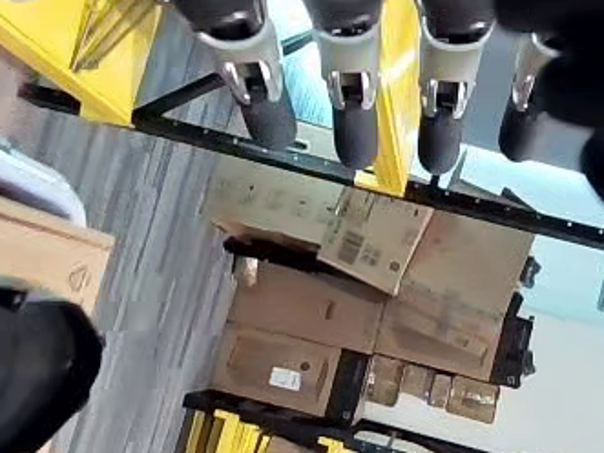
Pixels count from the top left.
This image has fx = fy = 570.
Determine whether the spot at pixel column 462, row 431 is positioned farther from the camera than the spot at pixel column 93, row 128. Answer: Yes.
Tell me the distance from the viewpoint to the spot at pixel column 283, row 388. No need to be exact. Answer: 1.8 metres.
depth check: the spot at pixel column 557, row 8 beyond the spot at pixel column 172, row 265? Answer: No.
